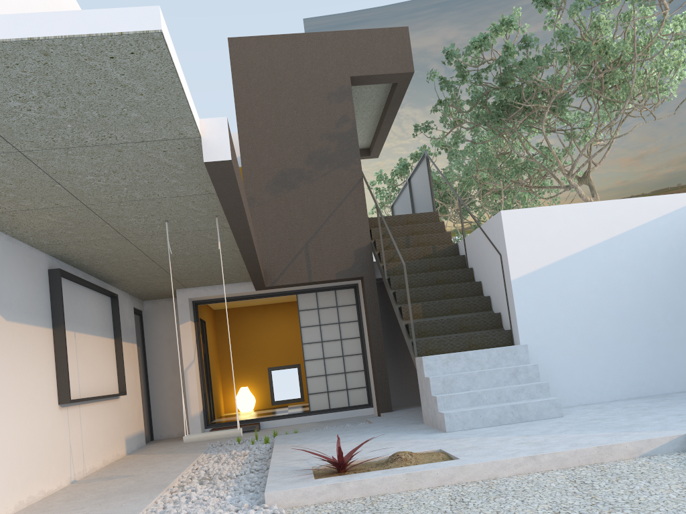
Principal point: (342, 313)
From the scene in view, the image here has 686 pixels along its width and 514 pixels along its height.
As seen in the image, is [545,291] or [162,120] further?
[545,291]

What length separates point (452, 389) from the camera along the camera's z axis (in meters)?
6.00

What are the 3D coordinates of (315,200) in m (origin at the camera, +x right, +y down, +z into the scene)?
(-0.41, -1.64, 8.62)

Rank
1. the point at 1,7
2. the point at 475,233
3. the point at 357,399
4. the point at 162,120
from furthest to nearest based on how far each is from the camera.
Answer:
the point at 357,399, the point at 475,233, the point at 1,7, the point at 162,120

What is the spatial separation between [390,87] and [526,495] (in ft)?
26.2

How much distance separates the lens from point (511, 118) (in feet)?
29.3

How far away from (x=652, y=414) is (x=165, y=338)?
6.94m

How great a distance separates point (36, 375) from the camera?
5.09 m

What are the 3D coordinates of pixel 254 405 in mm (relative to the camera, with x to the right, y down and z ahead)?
(-1714, 1799, 11421)

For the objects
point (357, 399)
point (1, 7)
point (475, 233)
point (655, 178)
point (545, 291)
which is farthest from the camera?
point (655, 178)

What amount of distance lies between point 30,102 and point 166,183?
4.41 feet

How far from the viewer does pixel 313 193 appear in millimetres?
8628

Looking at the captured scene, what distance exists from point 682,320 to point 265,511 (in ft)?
17.8

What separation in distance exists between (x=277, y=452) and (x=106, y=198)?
277 centimetres

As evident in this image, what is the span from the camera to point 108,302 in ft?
24.3

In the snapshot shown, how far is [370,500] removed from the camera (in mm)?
3700

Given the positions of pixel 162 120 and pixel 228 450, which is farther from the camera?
pixel 228 450

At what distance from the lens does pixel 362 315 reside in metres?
9.12

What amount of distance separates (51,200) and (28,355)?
155cm

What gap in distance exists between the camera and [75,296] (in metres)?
6.22

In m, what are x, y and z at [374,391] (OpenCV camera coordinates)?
(0.46, 1.17, 8.80)

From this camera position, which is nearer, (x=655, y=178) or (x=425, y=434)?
(x=425, y=434)

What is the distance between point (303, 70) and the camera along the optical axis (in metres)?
8.80
